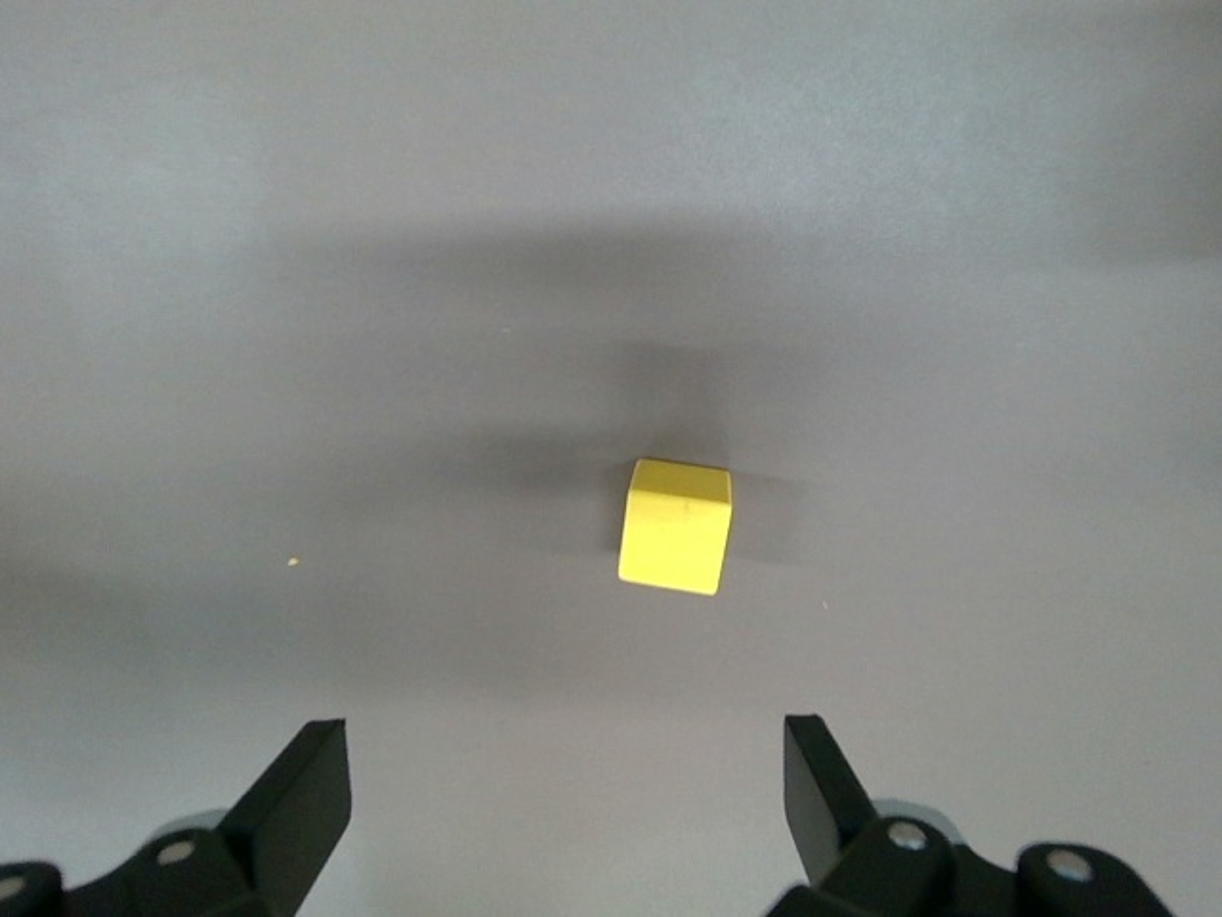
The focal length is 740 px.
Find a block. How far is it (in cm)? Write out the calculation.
Position in the image: (678, 530)
Edge pixels: (666, 589), (685, 465)
Size in pixels = sqrt((685 - 666)^2 + (589 - 465)^2) = 125 px
Actual size: about 6.5 cm
Distance from the camera = focal length * actual size / size in pixels = 740 * 6.5 / 125 = 38.5 cm
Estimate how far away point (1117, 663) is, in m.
0.406
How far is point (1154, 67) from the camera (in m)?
0.316
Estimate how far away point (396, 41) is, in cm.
34.9
